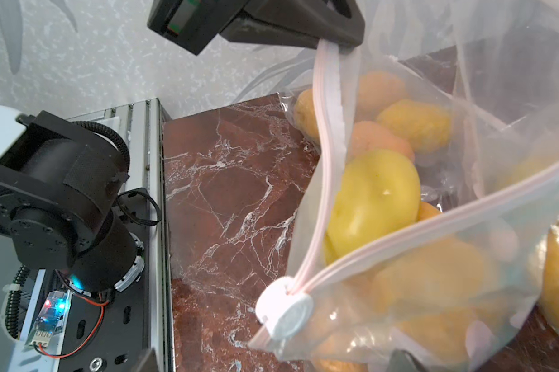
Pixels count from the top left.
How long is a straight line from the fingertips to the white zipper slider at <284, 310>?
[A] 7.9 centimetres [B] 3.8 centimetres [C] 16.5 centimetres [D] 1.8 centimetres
[B] 3.8 centimetres
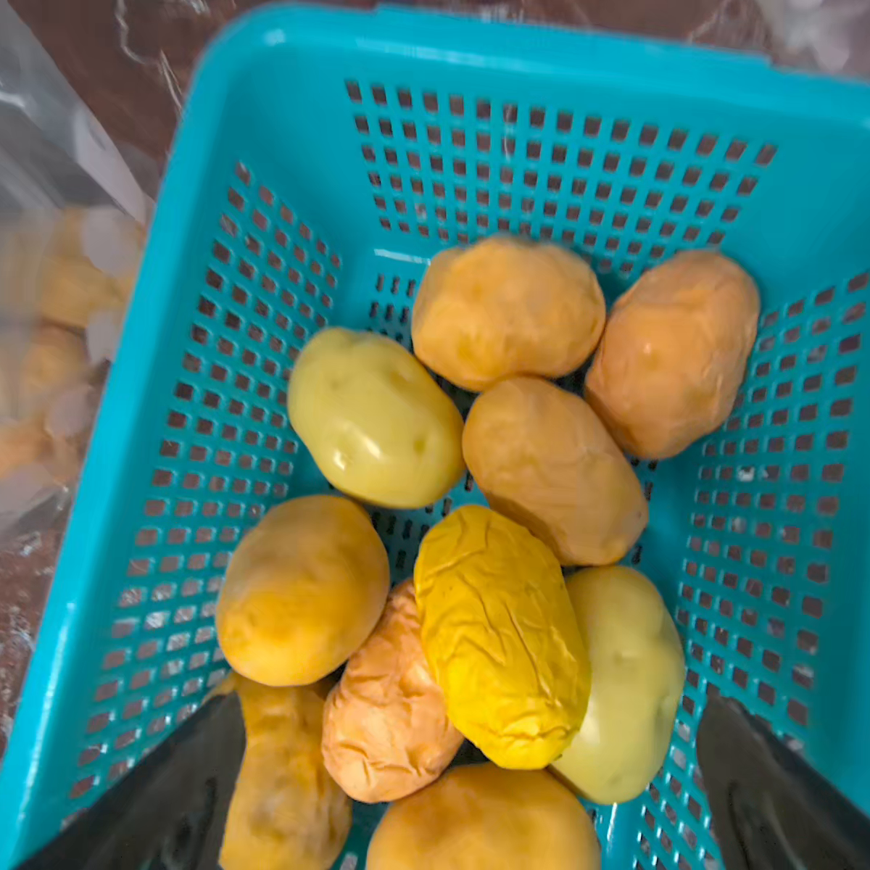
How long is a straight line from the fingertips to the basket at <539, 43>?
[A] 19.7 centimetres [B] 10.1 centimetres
[A] 19.7 centimetres
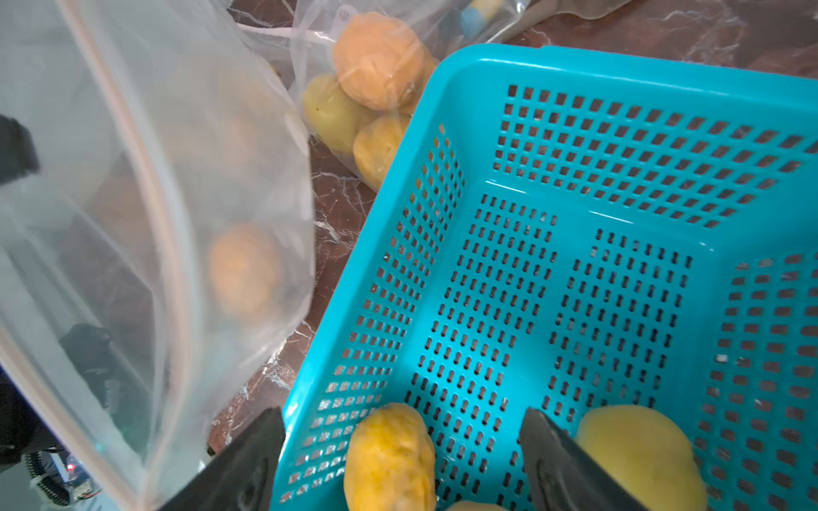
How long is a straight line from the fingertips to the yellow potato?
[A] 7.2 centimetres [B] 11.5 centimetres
[B] 11.5 centimetres
